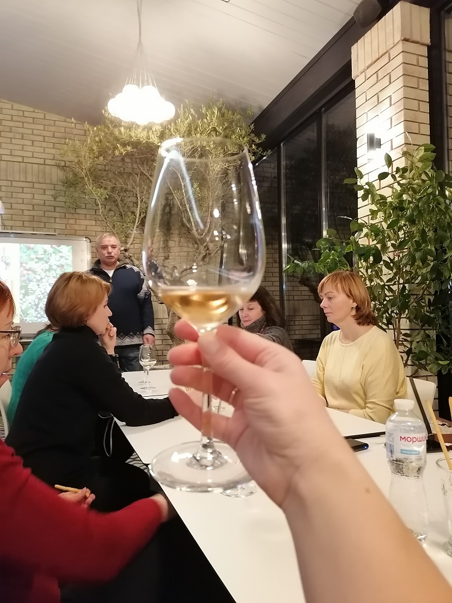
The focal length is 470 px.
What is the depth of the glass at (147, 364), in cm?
233.1
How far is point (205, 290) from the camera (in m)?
0.279
